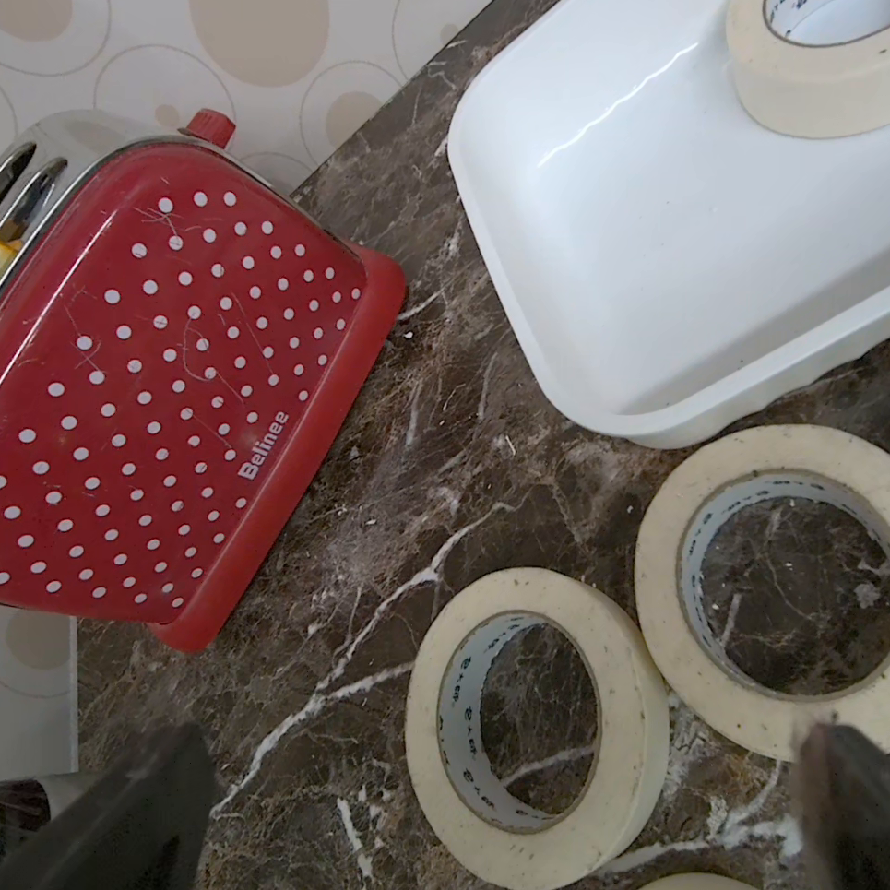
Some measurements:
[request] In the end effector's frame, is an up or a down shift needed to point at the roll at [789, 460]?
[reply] Down
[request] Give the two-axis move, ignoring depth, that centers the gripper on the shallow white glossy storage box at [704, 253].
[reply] 0.108 meters to the right, then 0.005 meters up
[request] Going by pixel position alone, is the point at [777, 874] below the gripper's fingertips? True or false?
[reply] True
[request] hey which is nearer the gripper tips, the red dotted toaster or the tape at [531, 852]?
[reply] The tape
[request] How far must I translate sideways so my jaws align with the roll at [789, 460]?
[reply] 0.113 meters to the right
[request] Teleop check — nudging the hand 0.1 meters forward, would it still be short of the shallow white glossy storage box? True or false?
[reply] True
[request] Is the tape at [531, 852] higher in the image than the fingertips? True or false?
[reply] False
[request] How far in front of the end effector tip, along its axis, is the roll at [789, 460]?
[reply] About 0.148 meters
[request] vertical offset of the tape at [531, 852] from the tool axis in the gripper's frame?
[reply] 0.170 meters down
